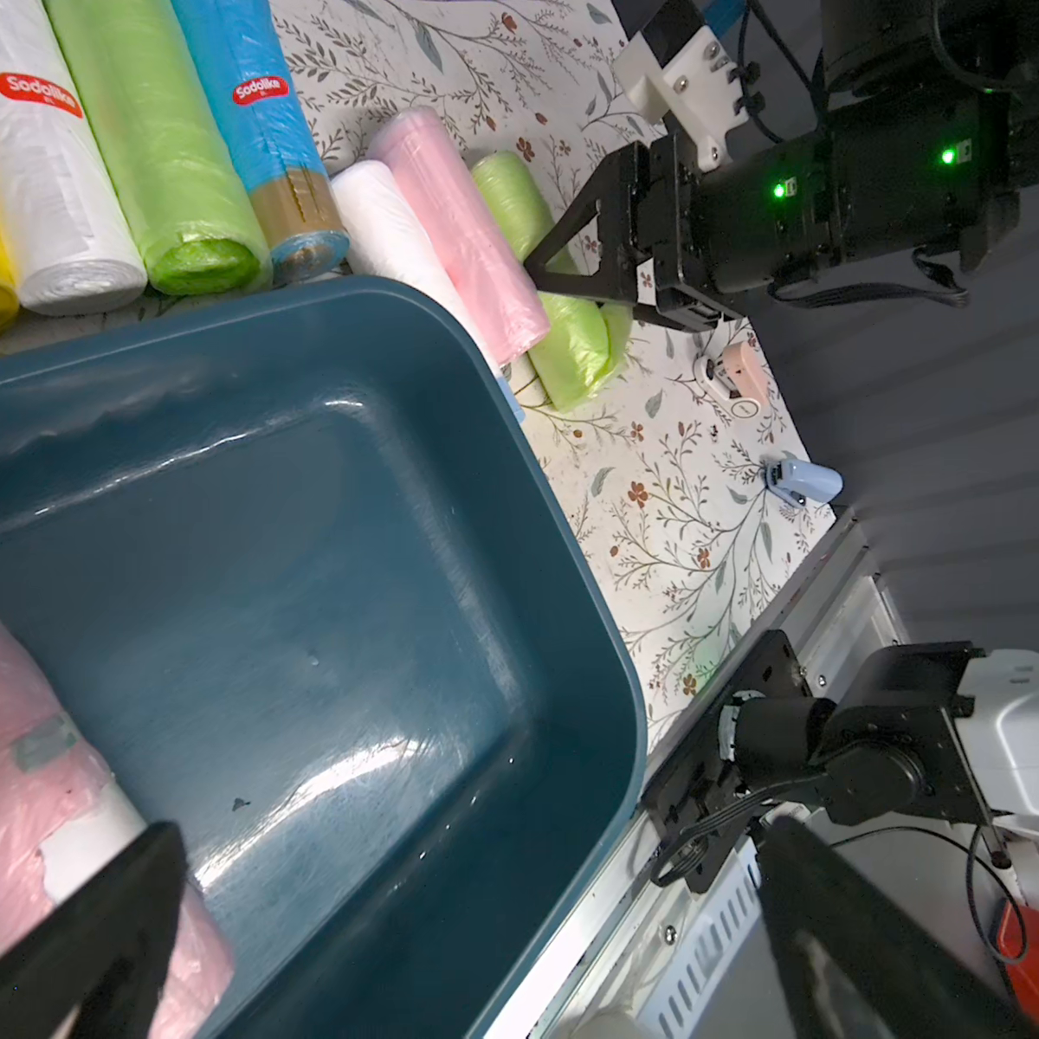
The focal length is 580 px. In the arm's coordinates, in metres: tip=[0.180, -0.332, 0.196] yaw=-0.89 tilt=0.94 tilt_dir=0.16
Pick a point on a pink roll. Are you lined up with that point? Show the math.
Pink roll: at (414, 145)
Where the gripper would land if lowered vertically: (224, 767)
Error right in the picture ≈ 0.049 m
Error up in the picture ≈ 0.282 m
Picture right, in the arm's axes = (cos(yaw), sin(yaw)) = (cos(-0.89), sin(-0.89)) = (0.629, -0.777)
Picture up, in the arm's axes = (-sin(yaw), cos(yaw)) = (0.777, 0.629)
Move = error right × picture right + error up × picture up = 0.049 × (0.629, -0.777) + 0.282 × (0.777, 0.629) = (0.250, 0.139) m
New position = tip + move = (0.180, -0.332) + (0.250, 0.139) = (0.430, -0.193) m
Length of the move = √(0.250² + 0.139²) = 0.286 m
Lined up (within 0.02 m)? 0.286 ≥ 0.02, so no
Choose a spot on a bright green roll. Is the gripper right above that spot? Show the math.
Bright green roll: at (576, 355)
Where the gripper would land if lowered vertically: (224, 767)
Error right in the picture ≈ 0.165 m
Error up in the picture ≈ 0.210 m
Picture right, in the arm's axes = (cos(yaw), sin(yaw)) = (cos(-0.89), sin(-0.89)) = (0.629, -0.777)
Picture up, in the arm's axes = (-sin(yaw), cos(yaw)) = (0.777, 0.629)
Move = error right × picture right + error up × picture up = 0.165 × (0.629, -0.777) + 0.210 × (0.777, 0.629) = (0.267, 0.004) m
New position = tip + move = (0.180, -0.332) + (0.267, 0.004) = (0.447, -0.328) m
Length of the move = √(0.267² + 0.004²) = 0.267 m
Lined up (within 0.02 m)? 0.267 ≥ 0.02, so no
